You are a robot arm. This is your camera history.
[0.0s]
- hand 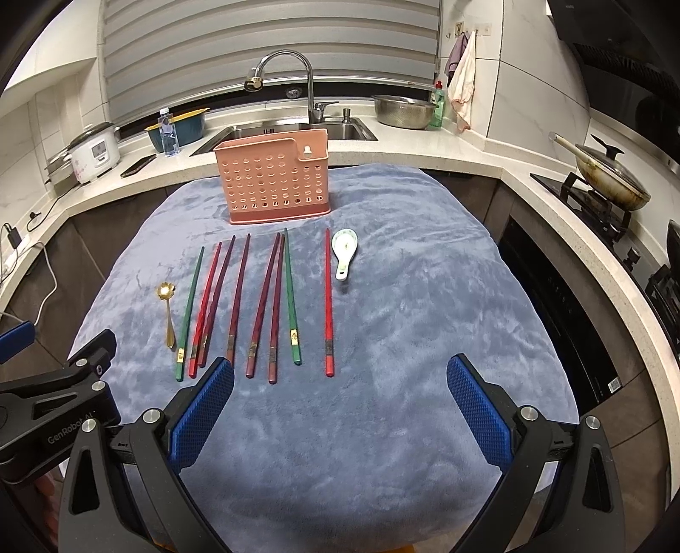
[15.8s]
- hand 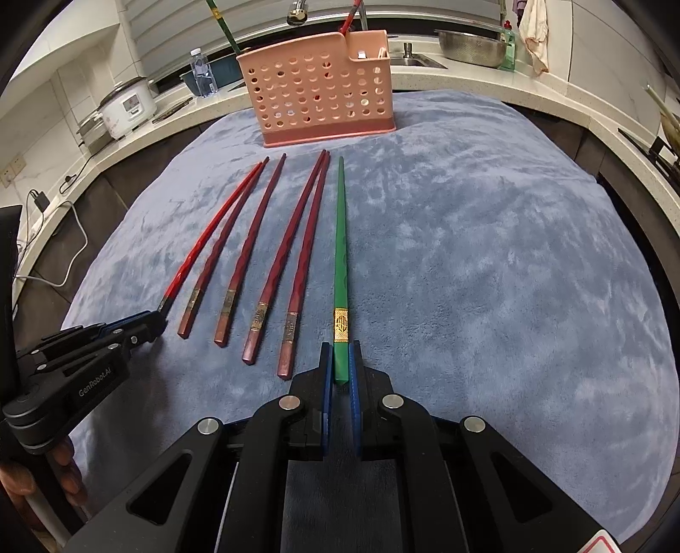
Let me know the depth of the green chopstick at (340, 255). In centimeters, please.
Looks like 16.9 centimeters.

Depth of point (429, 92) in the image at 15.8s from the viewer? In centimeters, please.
I'd estimate 39.7 centimeters.

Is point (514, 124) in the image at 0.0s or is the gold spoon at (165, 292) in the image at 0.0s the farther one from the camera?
My answer is point (514, 124) in the image at 0.0s.

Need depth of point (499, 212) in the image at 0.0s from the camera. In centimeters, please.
Its depth is about 72.0 centimeters.

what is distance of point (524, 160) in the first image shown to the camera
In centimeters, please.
73.1 centimeters.

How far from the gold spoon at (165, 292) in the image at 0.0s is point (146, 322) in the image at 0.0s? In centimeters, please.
About 5.5 centimeters, straight-line.

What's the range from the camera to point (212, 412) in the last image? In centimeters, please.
The camera is 12.8 centimeters from point (212, 412) in the last image.

